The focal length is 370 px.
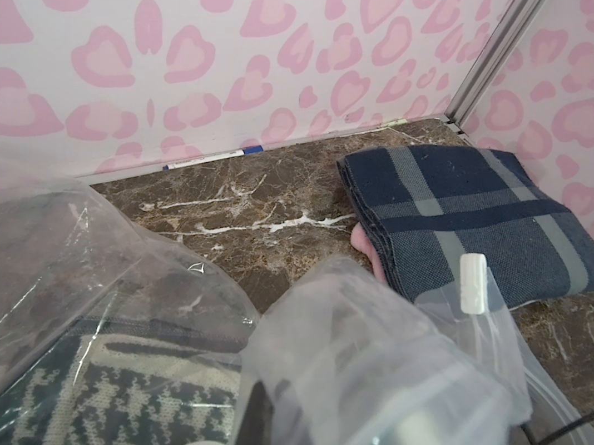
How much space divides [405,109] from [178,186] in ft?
1.465

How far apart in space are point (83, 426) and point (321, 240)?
0.281 m

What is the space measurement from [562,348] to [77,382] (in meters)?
0.498

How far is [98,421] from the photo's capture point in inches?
11.22

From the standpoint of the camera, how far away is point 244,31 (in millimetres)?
410

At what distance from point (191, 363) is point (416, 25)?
518mm

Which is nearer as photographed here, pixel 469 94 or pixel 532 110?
pixel 532 110

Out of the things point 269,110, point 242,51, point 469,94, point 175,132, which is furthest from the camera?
point 469,94

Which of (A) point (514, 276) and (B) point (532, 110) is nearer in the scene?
(A) point (514, 276)

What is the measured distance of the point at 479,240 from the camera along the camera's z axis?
1.407ft

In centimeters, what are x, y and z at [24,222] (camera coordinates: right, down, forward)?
(-27.6, -0.1, 36.2)

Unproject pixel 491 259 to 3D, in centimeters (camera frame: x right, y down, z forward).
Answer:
(20.8, 3.6, 41.9)

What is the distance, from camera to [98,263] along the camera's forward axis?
1.179ft

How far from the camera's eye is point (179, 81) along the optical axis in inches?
16.27

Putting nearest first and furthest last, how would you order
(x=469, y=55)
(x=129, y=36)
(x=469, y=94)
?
(x=129, y=36) < (x=469, y=55) < (x=469, y=94)

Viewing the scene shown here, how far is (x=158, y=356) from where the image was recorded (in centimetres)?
32.4

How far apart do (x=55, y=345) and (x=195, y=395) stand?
123 mm

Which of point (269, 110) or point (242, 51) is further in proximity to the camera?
point (269, 110)

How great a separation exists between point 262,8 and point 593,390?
20.81 inches

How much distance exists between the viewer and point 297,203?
478 mm

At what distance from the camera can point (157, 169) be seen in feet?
1.480

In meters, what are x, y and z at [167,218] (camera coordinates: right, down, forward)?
(-0.146, -0.006, 0.411)

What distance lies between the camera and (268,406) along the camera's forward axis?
8.6 centimetres
